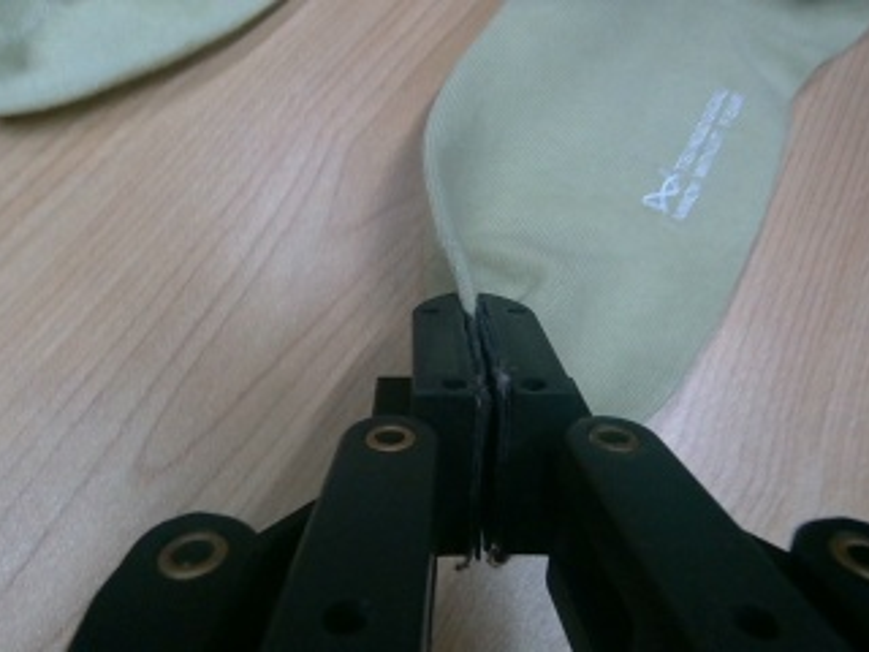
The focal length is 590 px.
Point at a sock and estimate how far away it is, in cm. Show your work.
Location: (609, 115)
Edge pixels: (465, 59), (760, 216)
Apparent span = sqrt((760 - 465)**2 + (216 - 59)**2) = 334 px
Actual span ~ 7.7 cm
Depth = focal length * actual span / apparent span = 590 * 7.7 / 334 = 13.6 cm
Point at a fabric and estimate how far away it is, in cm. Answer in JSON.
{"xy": [47, 50], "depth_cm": 12.9}
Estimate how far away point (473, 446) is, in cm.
7.8
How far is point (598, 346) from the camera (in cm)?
10.2
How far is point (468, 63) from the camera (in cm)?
12.4
